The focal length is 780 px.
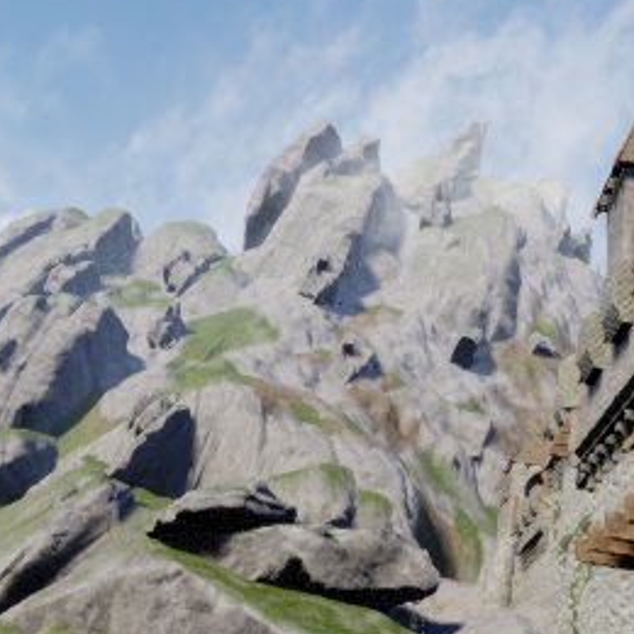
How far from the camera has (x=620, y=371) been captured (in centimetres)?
2269

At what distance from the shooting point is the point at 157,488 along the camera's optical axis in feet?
237

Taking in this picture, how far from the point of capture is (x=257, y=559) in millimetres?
48691

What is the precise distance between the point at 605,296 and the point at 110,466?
5413cm

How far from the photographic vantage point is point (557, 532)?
50776 millimetres

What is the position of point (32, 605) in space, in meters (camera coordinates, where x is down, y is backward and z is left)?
(19.16, -48.29, 18.85)

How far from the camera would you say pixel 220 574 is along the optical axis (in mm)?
47169

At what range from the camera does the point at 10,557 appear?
52658 millimetres

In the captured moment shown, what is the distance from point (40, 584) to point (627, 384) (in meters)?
47.1

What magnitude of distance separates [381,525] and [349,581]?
53.8 ft

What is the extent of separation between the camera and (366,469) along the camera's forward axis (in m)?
73.8

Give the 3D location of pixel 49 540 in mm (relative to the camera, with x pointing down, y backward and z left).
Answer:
(16873, -55386, 20205)

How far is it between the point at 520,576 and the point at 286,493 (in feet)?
61.8

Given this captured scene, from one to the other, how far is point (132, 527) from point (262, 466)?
606 inches

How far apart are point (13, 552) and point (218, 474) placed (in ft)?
80.6

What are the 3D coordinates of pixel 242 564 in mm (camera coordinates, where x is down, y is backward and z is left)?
(15983, -48966, 5031)

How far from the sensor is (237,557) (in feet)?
162

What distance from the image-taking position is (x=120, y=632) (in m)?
44.9
